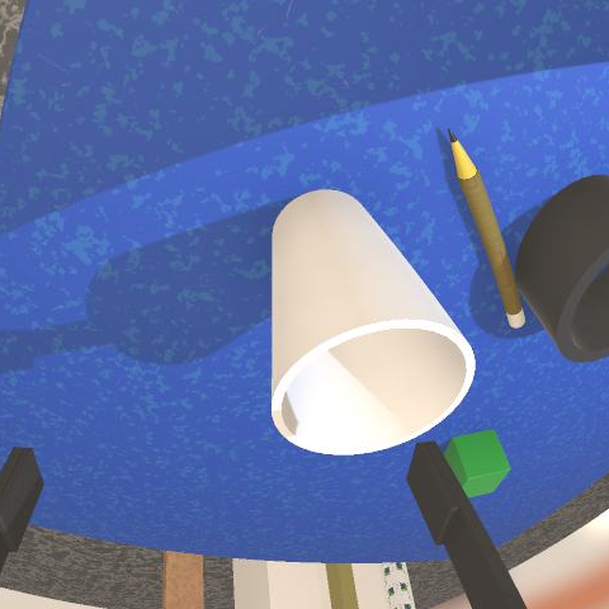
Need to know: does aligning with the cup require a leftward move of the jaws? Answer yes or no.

no

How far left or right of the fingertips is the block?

right by 19.6cm

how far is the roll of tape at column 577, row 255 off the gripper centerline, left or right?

right by 16.4cm

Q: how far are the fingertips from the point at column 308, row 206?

11.4cm

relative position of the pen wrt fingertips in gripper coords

right by 12.8cm, up by 3.9cm and forward by 10.5cm

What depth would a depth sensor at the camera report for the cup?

12.7cm

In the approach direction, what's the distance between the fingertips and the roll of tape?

7.7cm

